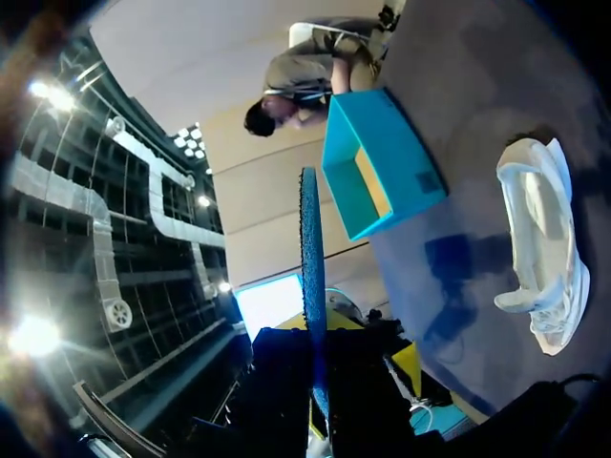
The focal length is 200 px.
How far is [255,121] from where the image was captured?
2.957 feet

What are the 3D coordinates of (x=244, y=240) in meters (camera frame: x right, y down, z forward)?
(-0.819, 0.069, 2.115)

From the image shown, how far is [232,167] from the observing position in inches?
88.38

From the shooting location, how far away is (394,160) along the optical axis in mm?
344

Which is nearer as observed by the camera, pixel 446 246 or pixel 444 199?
pixel 444 199

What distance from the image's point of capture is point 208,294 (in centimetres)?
546.7

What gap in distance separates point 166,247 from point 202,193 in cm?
195.3

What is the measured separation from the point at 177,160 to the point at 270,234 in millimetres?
4650

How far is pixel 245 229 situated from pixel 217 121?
1.518 metres

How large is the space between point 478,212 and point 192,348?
625.9 centimetres

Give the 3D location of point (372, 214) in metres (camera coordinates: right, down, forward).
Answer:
(0.193, -0.074, 0.708)

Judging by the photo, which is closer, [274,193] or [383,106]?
[383,106]

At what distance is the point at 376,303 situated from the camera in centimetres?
207.4

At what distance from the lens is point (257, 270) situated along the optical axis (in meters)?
1.945

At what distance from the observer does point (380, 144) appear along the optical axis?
349 mm

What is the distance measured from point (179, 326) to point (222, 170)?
4389 mm

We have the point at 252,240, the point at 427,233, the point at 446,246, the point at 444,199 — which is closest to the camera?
the point at 444,199

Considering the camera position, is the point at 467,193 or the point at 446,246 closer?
the point at 467,193

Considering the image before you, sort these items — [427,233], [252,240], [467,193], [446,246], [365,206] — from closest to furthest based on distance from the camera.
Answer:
[467,193] < [446,246] < [427,233] < [365,206] < [252,240]

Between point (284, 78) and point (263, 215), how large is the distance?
5.321ft

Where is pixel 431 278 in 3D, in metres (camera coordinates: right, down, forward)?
(0.313, 0.122, 0.492)

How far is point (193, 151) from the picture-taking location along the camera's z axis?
450.5 centimetres

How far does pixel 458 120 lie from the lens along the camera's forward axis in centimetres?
23.8
